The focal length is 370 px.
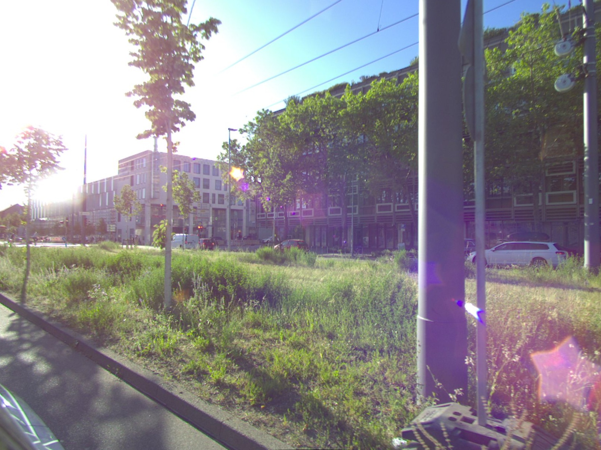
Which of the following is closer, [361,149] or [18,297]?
[18,297]

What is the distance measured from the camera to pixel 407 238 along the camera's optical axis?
4697cm

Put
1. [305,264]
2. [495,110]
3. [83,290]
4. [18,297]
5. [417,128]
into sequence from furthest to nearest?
[305,264], [18,297], [83,290], [417,128], [495,110]

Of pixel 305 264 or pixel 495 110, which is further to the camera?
pixel 305 264

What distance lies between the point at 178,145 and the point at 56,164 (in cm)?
1012

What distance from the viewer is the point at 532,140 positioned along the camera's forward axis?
28712 millimetres

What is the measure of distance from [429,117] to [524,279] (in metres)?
9.39

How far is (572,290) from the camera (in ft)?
26.8

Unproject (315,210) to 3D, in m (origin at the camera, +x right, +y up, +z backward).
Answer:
(2.18, 2.07, -53.39)

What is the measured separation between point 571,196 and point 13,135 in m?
37.9

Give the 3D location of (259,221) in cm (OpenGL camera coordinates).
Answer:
(-636, 47, -5927)

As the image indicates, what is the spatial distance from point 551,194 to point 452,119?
35640 millimetres

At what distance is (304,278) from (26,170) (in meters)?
10.5

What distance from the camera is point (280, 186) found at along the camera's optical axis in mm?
20600

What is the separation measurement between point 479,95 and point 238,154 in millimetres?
46553

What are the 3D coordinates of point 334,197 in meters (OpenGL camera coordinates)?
(3.95, 3.06, -43.52)

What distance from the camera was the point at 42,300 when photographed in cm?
793

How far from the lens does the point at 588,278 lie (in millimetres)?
10569

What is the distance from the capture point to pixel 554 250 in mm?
17283

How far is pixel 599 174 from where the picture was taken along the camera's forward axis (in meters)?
30.2

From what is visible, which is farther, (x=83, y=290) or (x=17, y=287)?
(x=17, y=287)

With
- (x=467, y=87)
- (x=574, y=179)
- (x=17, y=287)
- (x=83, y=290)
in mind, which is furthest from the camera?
(x=574, y=179)

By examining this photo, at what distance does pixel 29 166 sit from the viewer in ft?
44.0
